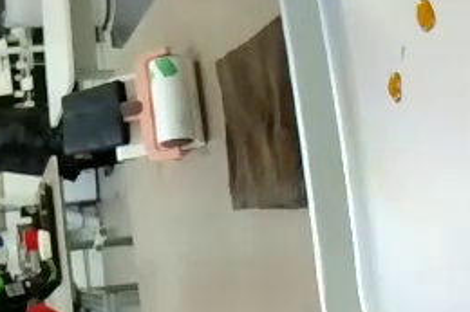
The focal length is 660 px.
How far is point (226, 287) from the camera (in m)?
0.752
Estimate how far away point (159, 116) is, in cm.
75.7
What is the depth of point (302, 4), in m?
0.490
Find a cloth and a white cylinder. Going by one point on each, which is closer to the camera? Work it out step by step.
Cloth: pixel (264, 150), depth ≈ 58.8 cm
White cylinder: pixel (172, 78), depth ≈ 75.9 cm
Depths: 58.8 < 75.9
Closer: cloth
